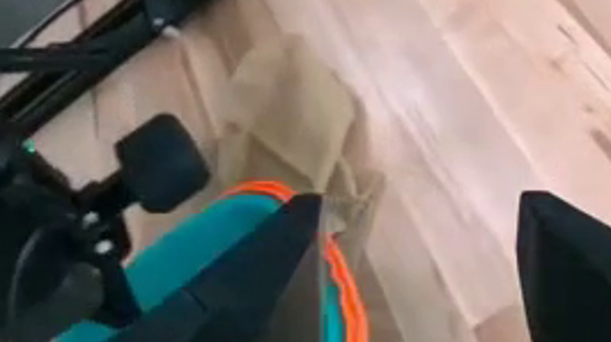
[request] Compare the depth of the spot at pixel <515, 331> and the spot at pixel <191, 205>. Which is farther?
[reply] the spot at pixel <191, 205>
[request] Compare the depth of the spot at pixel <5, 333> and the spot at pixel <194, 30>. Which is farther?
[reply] the spot at pixel <194, 30>
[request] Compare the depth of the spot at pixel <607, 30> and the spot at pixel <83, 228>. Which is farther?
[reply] the spot at pixel <607, 30>
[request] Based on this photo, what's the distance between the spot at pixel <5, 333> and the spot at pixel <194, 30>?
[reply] 47.8 cm
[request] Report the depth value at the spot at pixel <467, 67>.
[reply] 57.1 cm
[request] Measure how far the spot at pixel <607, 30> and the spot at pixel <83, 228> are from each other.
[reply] 37.6 cm
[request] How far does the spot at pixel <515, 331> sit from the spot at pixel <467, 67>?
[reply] 20.9 cm
